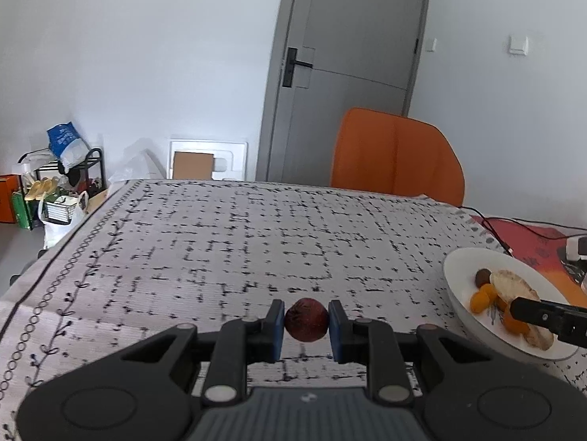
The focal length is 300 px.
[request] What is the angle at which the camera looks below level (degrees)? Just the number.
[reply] 27
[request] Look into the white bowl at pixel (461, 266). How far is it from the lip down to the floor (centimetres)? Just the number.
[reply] 3.4
